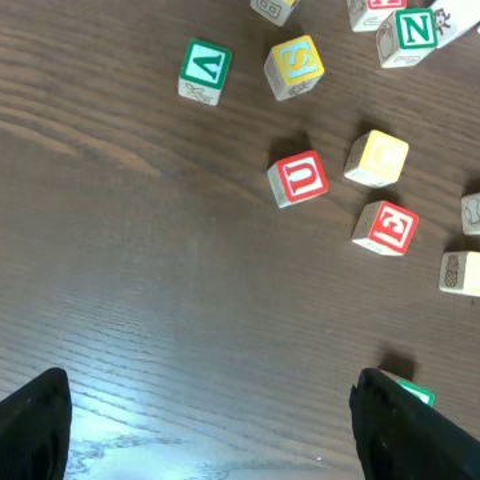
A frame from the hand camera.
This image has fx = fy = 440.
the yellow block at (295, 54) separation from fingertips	26.8 centimetres
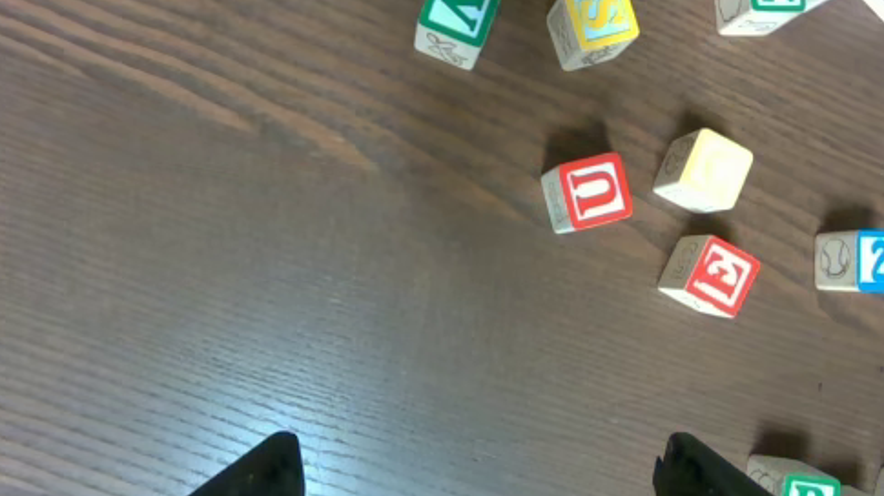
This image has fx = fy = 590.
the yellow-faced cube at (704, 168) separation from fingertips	22.2 centimetres
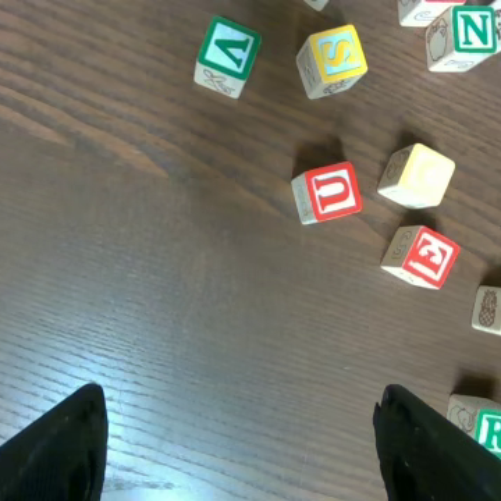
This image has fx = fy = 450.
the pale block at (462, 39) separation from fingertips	28.1 centimetres
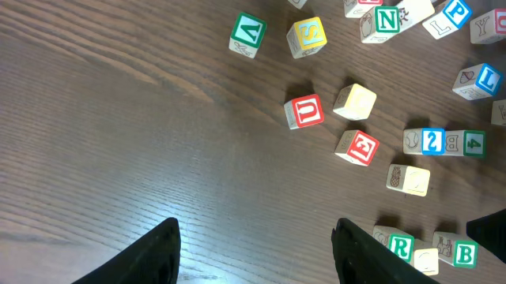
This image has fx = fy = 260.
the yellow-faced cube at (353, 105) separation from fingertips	21.9 centimetres
